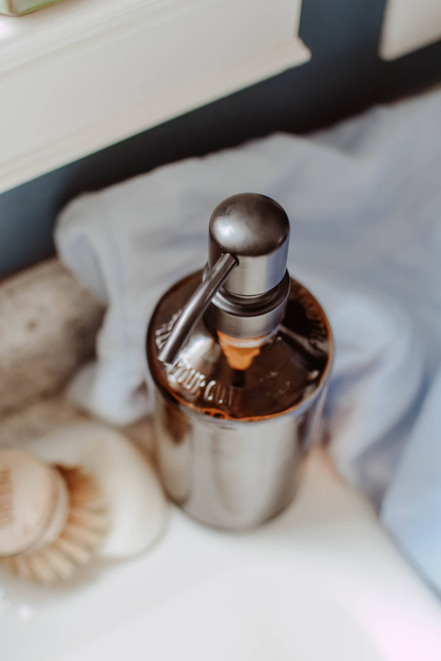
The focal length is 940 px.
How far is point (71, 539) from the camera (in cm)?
48.0
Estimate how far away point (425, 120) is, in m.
0.501
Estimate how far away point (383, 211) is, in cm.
51.2
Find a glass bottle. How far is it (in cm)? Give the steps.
Location: (239, 370)
Endpoints: (225, 526), (249, 193)
Apparent span = √((249 - 225)² + (526 - 193)²) = 334 px
True span ≈ 14.5 cm
Depth = focal length · true span / apparent span = 940 · 14.5 / 334 = 40.8 cm
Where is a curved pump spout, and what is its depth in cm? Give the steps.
Location: (196, 308)
Endpoints: (162, 361), (231, 255)
Apparent span = √((231 - 162)² + (361 - 255)²) = 126 px
True span ≈ 4.4 cm
Depth = focal length · true span / apparent span = 940 · 4.4 / 126 = 32.8 cm
